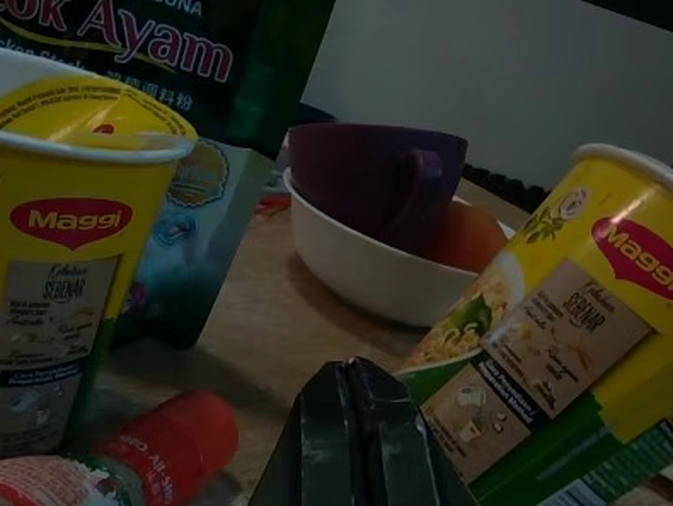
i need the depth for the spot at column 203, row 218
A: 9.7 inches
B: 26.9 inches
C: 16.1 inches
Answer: A: 9.7 inches
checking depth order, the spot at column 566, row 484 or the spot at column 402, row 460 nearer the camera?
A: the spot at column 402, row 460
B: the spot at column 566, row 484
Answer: A: the spot at column 402, row 460
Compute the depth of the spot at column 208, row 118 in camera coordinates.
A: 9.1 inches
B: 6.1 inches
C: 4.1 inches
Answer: A: 9.1 inches
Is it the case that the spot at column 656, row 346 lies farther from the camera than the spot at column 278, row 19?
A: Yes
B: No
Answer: B: No
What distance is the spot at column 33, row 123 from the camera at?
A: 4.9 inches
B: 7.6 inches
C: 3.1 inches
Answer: B: 7.6 inches
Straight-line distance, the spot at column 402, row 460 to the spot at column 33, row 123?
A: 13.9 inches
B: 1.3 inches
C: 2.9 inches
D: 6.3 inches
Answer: D: 6.3 inches
